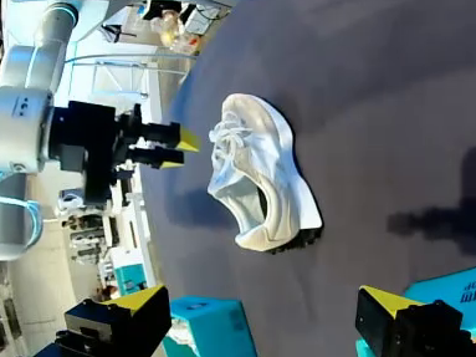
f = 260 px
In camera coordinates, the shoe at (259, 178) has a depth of 35.6 centimeters.
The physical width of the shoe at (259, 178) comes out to 14.2 centimeters.
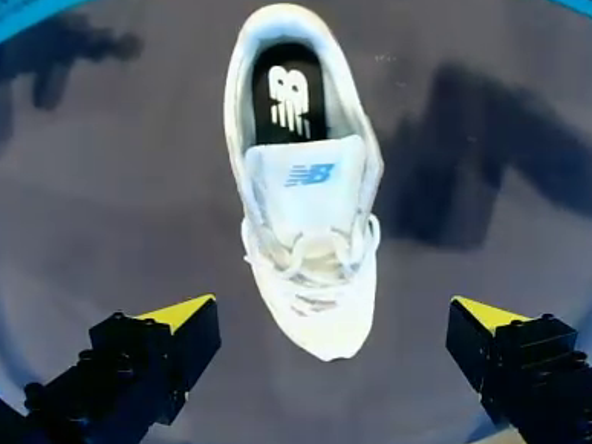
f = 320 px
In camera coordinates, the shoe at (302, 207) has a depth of 18.5 centimeters.
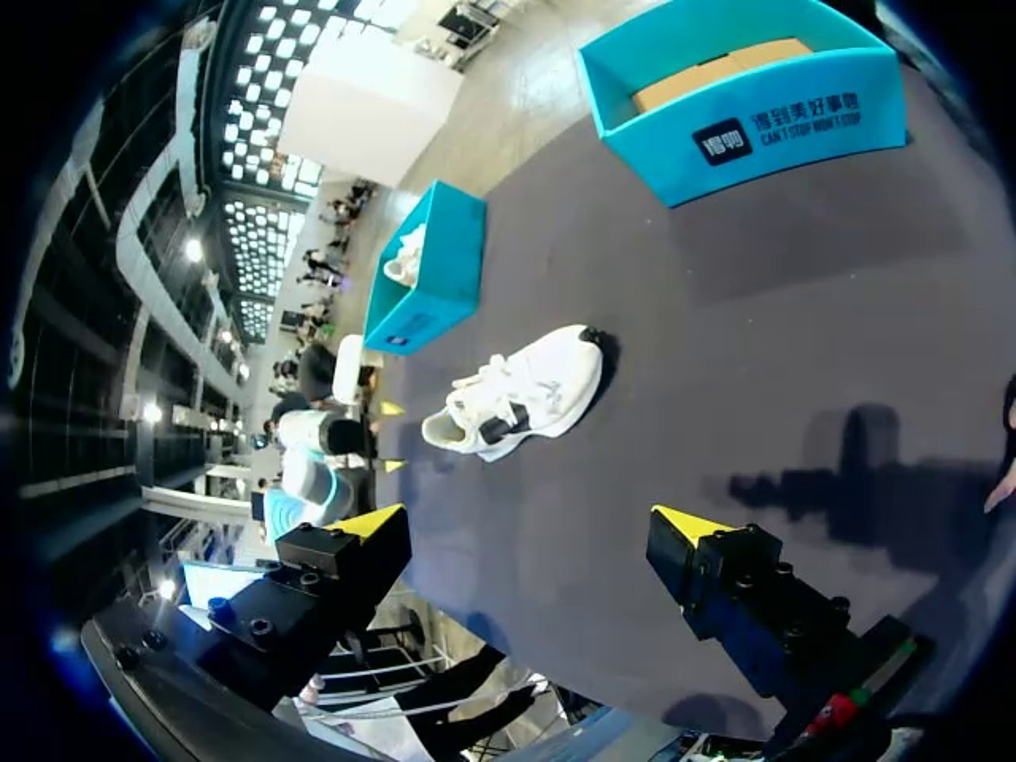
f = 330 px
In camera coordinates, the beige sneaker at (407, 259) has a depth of 74.9 centimeters.
